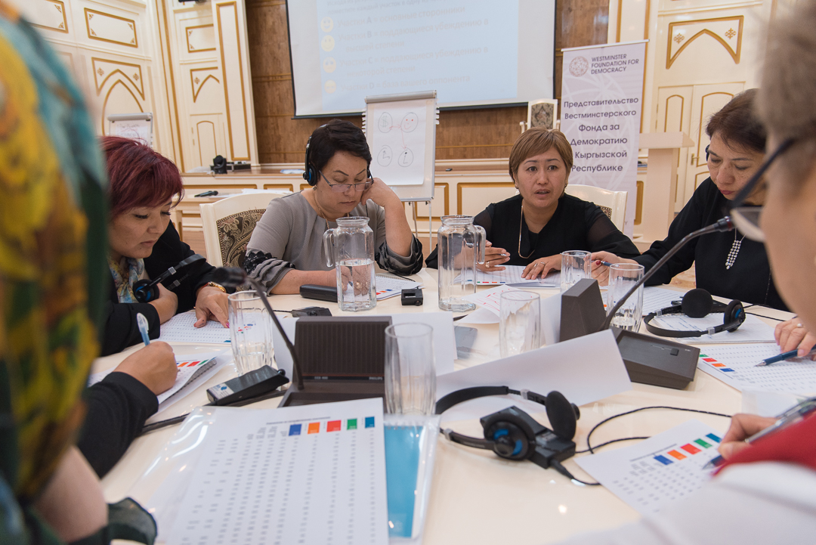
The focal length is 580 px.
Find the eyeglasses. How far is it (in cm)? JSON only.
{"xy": [754, 212], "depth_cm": 61.6}
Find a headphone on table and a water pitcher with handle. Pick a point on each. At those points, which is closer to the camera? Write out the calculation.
Headphone on table: at (519, 427), depth: about 76.4 cm
Water pitcher with handle: at (352, 262), depth: about 138.7 cm
Compare the depths: 76.4 < 138.7
Closer: headphone on table
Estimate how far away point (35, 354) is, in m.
0.35
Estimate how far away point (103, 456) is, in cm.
75.7
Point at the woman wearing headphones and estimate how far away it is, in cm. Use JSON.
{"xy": [149, 247], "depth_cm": 142.4}
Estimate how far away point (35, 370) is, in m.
0.35
